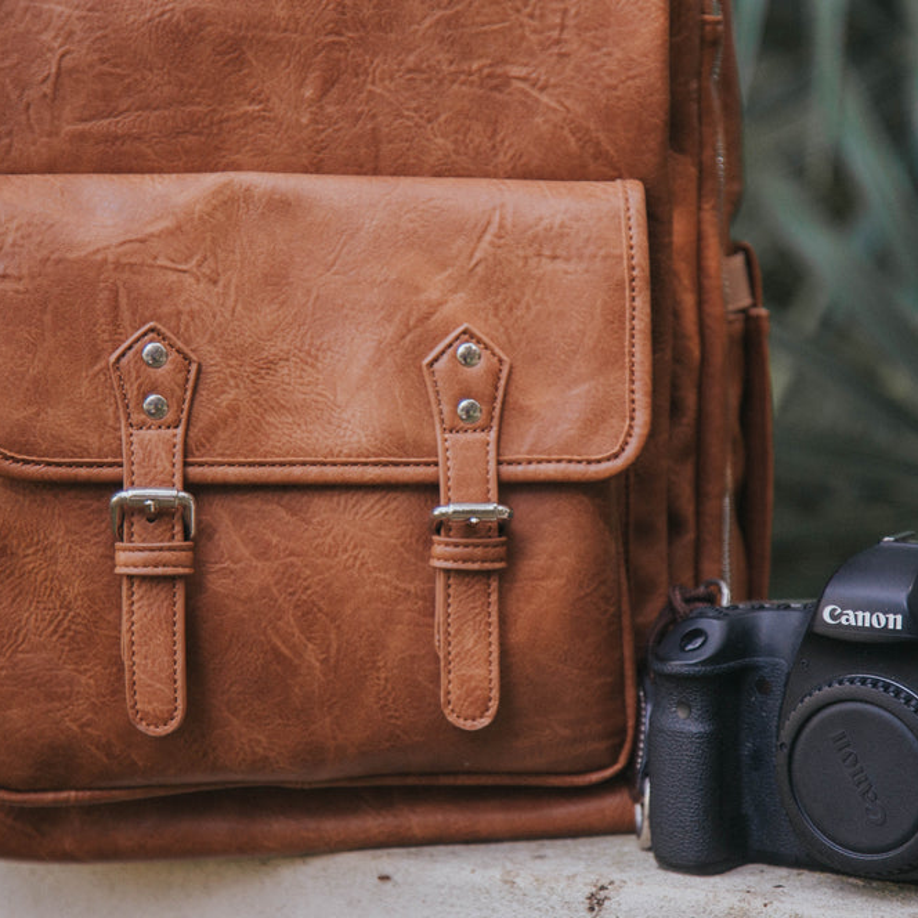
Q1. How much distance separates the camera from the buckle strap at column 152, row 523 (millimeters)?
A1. 566 mm

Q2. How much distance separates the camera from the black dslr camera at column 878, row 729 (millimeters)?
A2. 524 mm

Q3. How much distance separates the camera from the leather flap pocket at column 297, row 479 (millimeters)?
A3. 573 mm

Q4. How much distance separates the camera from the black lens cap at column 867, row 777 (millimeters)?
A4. 527 mm

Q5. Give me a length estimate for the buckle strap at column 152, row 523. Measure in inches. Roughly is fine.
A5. 5 in

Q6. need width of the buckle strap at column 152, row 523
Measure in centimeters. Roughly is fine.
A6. 3 cm

